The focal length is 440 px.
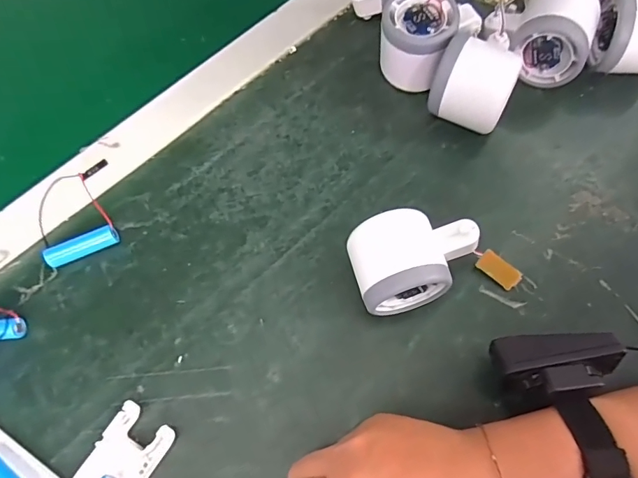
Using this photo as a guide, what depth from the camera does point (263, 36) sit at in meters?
0.413

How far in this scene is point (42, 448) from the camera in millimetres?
296

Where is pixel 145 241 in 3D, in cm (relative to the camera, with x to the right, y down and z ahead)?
(-13.0, 0.4, 35.1)

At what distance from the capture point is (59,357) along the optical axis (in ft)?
1.049

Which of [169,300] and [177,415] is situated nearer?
[177,415]

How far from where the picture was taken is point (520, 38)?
0.348m

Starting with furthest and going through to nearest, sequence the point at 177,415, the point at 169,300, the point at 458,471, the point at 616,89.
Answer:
the point at 616,89
the point at 169,300
the point at 177,415
the point at 458,471

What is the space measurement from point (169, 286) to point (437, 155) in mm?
230

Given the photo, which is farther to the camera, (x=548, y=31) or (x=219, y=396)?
(x=548, y=31)

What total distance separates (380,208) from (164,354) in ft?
0.627

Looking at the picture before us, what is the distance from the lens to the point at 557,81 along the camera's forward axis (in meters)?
0.358

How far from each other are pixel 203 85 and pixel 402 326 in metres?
0.263

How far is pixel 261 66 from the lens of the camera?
0.406 metres

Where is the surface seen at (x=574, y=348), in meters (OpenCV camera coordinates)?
(0.150, 0.064, 0.239)

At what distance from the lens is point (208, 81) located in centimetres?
40.1

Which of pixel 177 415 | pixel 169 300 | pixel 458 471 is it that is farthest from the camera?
pixel 169 300

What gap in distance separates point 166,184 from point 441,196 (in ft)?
0.712

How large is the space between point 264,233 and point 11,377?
198mm

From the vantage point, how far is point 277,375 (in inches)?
11.80

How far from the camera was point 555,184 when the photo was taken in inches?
13.10

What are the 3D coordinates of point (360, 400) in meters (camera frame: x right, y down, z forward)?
(0.029, 0.110, 0.286)

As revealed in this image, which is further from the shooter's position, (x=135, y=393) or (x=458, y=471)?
(x=135, y=393)

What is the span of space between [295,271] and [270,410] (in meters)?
0.101
